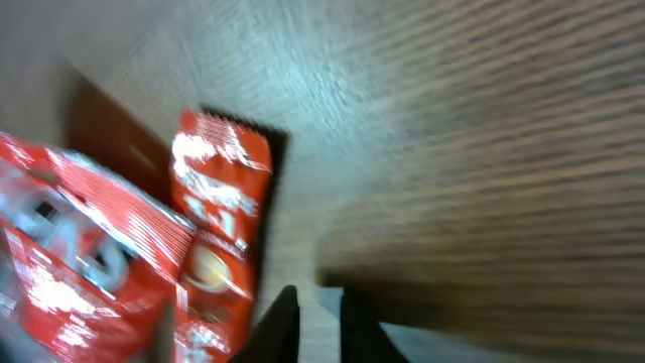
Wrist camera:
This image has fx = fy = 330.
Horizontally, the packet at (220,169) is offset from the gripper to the left.
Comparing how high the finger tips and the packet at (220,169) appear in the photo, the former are lower.
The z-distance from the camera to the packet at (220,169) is 9 centimetres.
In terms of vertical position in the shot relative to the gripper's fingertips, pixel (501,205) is further up.
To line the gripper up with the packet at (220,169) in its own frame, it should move 3 centimetres left and 4 centimetres up.
